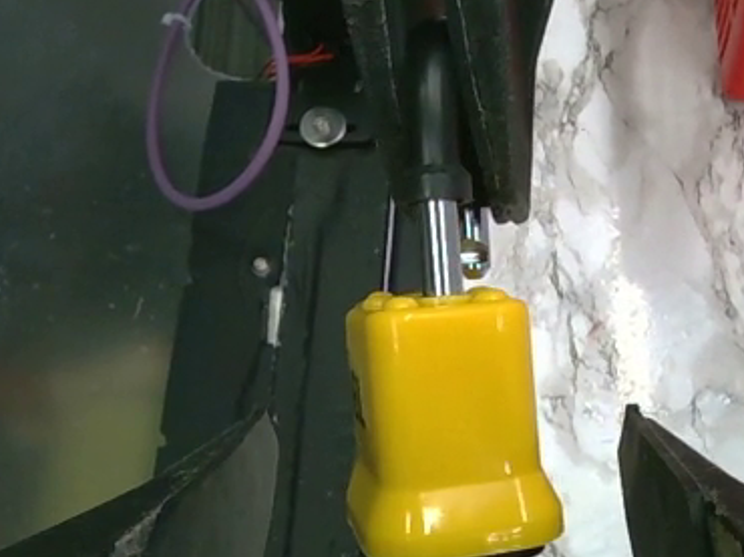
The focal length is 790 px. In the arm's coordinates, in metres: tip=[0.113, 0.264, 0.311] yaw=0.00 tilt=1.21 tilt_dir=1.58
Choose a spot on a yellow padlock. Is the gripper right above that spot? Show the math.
Yellow padlock: pixel (447, 487)
Going straight down, the gripper lands at: (445, 440)
Error right in the picture ≈ 0.003 m
Error up in the picture ≈ -0.015 m
Picture right, in the arm's axes = (cos(yaw), sin(yaw)) = (cos(0.00), sin(0.00)) = (1.000, 0.000)
Picture up, in the arm's axes = (-sin(yaw), cos(yaw)) = (0.000, 1.000)
Move = error right · picture right + error up · picture up = 0.003 · (1.000, 0.000) + (-0.015) · (0.000, 1.000) = (0.003, -0.015) m
Target = tip + move = (0.113, 0.264) + (0.003, -0.015) = (0.116, 0.249) m
Length of the move = √(0.003² + (-0.015)²) = 0.015 m
Lined up (within 0.02 m)? 0.015 < 0.02, so yes
